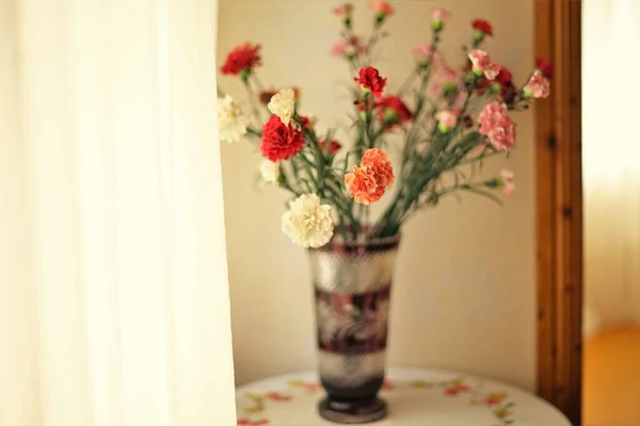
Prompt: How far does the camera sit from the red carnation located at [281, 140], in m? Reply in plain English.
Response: The red carnation located at [281, 140] appears at a camera distance of 1.548 metres.

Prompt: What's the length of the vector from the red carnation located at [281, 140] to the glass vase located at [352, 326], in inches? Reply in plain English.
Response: As the crow flies, the red carnation located at [281, 140] to the glass vase located at [352, 326] is 11.2 inches.

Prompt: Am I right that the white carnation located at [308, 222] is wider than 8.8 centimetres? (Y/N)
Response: N

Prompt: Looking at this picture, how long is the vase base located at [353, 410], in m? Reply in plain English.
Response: In the real world, the longest dimension of the vase base located at [353, 410] is about 0.093 metres.

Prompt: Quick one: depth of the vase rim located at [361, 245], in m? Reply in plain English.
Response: The camera sees the vase rim located at [361, 245] at a depth of 1.637 metres.

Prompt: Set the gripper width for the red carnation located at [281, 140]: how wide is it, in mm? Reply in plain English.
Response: Measured across, the red carnation located at [281, 140] comes to 52 millimetres.

